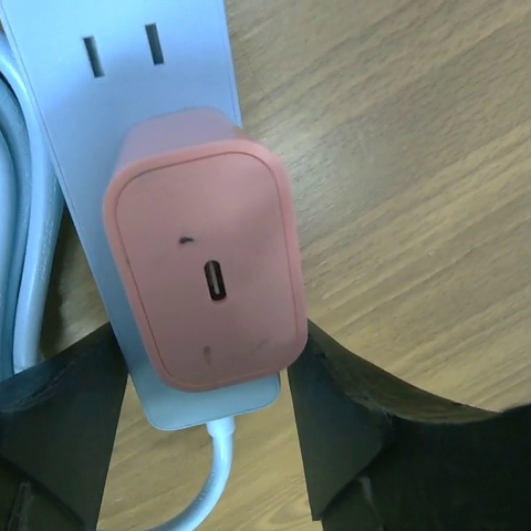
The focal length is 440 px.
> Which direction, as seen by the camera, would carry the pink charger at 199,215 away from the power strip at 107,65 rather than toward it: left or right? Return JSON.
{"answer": "right"}
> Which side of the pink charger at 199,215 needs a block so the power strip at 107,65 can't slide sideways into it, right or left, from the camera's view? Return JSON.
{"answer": "left"}
